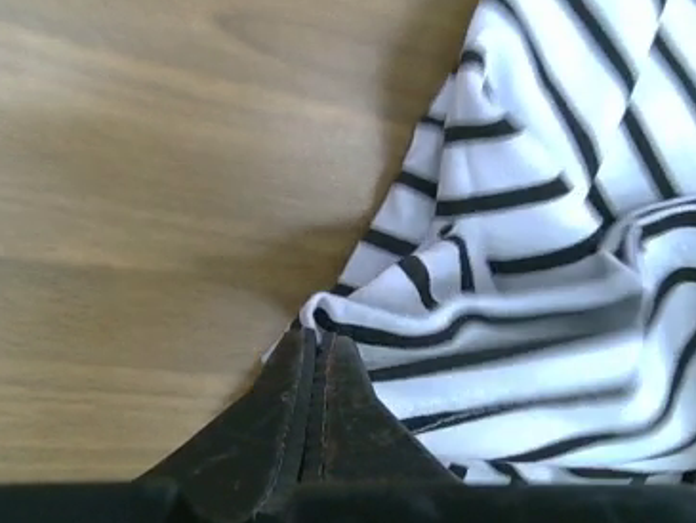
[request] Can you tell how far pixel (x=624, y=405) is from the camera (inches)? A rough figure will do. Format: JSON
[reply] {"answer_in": 8}
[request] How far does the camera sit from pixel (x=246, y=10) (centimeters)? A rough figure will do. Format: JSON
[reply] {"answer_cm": 19}
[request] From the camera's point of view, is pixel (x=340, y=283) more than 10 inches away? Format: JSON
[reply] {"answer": false}
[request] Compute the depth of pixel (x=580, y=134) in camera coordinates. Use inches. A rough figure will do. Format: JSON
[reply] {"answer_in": 8}
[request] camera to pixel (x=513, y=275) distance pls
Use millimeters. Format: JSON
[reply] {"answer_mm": 204}
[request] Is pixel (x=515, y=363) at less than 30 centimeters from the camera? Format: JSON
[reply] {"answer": true}
